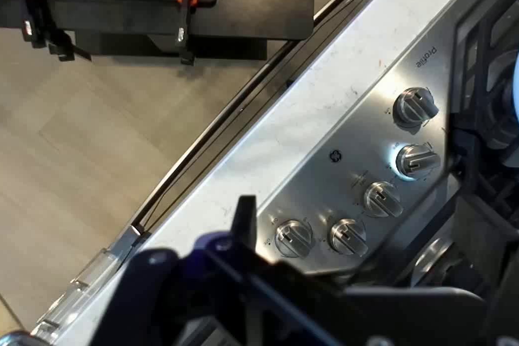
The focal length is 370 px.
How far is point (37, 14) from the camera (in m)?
0.527
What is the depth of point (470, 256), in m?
0.147
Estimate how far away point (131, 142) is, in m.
1.306
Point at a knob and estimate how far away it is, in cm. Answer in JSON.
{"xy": [348, 244], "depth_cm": 43.8}
